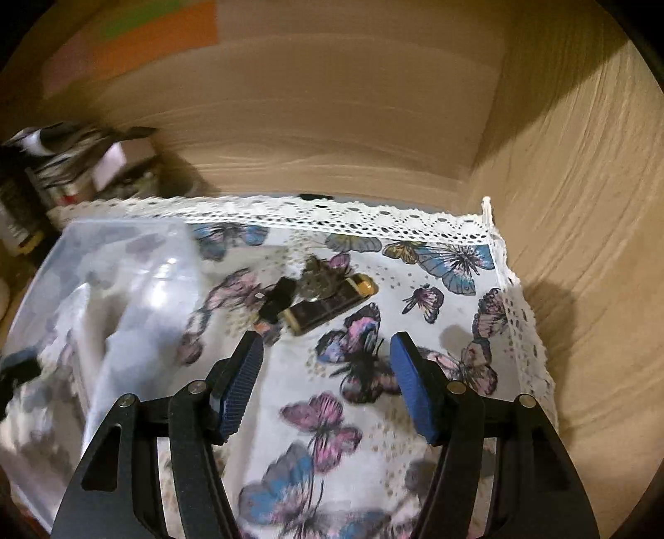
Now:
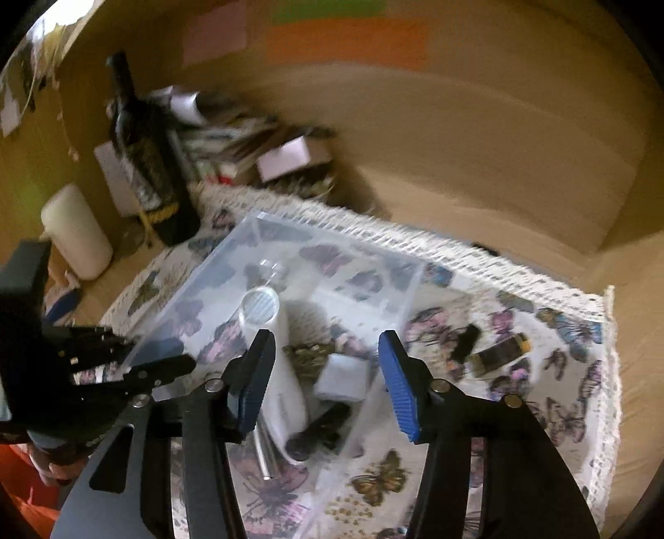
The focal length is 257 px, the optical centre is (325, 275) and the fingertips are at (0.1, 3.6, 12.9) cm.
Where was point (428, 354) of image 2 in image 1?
[233, 319]
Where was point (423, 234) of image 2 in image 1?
[233, 199]
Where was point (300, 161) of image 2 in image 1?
[119, 164]
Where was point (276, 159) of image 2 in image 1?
[104, 168]
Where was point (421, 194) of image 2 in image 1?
[240, 161]
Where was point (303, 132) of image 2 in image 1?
[123, 136]
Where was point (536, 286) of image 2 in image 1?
[380, 220]
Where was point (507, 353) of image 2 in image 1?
[334, 302]
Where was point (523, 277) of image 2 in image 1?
[357, 214]
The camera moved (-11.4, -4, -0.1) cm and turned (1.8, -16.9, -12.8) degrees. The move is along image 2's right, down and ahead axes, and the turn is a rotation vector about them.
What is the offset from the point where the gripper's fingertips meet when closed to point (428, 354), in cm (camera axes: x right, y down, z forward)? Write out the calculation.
In image 1: (233, 319)
Lens distortion: too large to triangulate
Estimated depth: about 20.8 cm
Right of the camera: about 9.1 cm
Down from the camera: about 7.1 cm
From the fingertips = (right, down, depth) - fingertips = (9.1, 7.1, 20.8) - (0.1, 3.6, 12.9) = (9.0, 3.5, 7.9) cm
Between the fingers? no
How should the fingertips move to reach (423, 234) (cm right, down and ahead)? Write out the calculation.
In image 1: (233, 199)
Lens distortion: too large to triangulate
Estimated depth: about 26.8 cm
Right of the camera: about 10.8 cm
Down from the camera: about -4.5 cm
From the fingertips = (right, down, depth) - fingertips = (10.8, -4.5, 26.8) - (0.1, 3.6, 12.9) = (10.7, -8.1, 13.9) cm
Between the fingers? no
